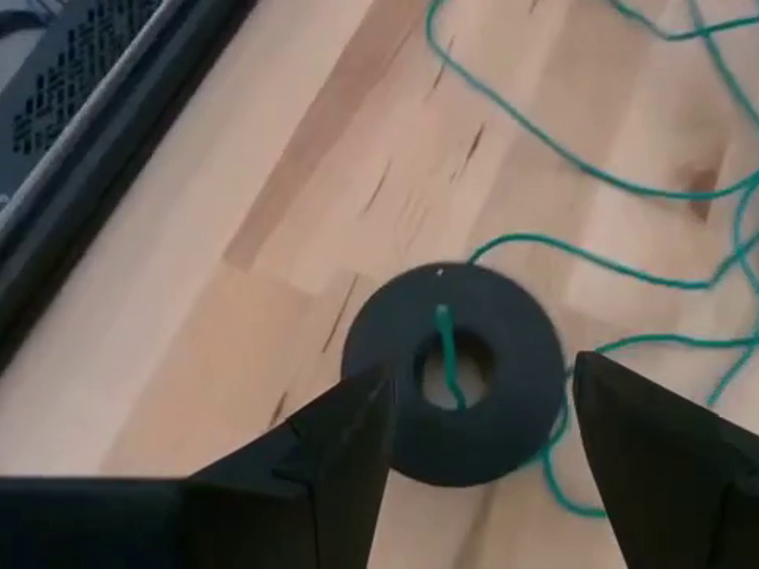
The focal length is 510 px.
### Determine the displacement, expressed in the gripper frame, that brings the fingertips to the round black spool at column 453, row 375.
0.8 cm left, 2.3 cm down, 4.2 cm forward

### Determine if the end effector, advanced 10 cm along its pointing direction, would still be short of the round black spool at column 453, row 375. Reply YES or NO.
NO

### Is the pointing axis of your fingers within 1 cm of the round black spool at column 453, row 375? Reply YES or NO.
NO

